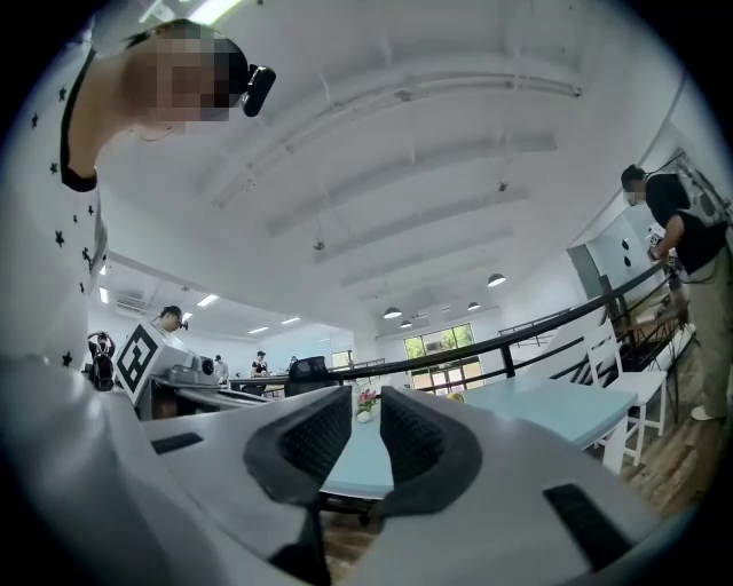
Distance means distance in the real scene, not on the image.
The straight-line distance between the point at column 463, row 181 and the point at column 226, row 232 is 427.4 cm.
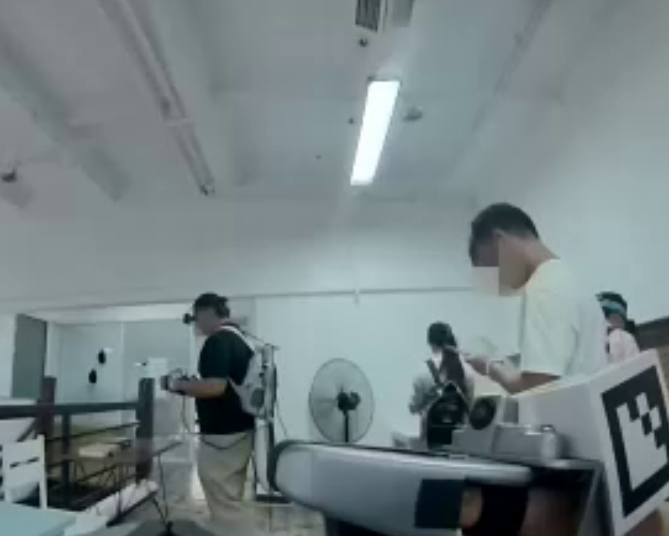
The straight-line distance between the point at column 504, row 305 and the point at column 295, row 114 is 282.9 cm.
